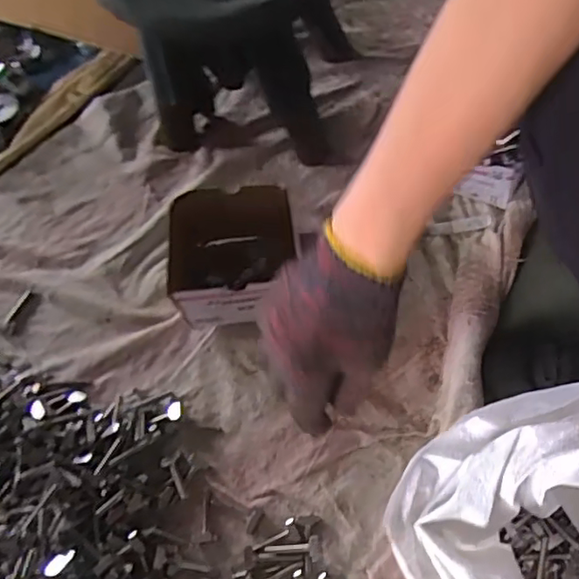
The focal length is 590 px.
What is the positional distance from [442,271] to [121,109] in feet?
1.688

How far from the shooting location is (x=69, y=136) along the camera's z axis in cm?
95.8

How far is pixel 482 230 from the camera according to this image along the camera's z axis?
743 mm

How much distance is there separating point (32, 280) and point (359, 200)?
62.9 centimetres

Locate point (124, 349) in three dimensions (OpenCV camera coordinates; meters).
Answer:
(-0.189, 0.080, 0.775)

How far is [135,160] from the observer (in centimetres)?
92.2

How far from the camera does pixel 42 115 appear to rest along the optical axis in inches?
38.21

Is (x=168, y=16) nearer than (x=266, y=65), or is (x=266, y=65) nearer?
(x=168, y=16)

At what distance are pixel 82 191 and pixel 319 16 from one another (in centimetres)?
39.3

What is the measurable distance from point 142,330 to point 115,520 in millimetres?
240

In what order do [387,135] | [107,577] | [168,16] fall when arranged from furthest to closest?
1. [168,16]
2. [107,577]
3. [387,135]

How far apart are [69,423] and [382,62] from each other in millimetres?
652

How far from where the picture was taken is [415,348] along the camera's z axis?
0.701 metres

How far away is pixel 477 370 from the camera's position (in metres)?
0.631

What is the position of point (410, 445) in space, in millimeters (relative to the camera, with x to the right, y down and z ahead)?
(137, 177, 641)

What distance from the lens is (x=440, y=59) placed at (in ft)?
1.029

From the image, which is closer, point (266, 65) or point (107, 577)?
point (107, 577)

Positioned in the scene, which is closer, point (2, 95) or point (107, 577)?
point (107, 577)

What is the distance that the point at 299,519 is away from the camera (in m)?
0.625

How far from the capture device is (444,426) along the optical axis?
2.004 feet

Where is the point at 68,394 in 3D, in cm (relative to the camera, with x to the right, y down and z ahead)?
(-24.9, 13.1, 75.8)

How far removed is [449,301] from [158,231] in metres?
0.376

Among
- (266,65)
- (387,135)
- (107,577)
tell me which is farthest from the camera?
(266,65)
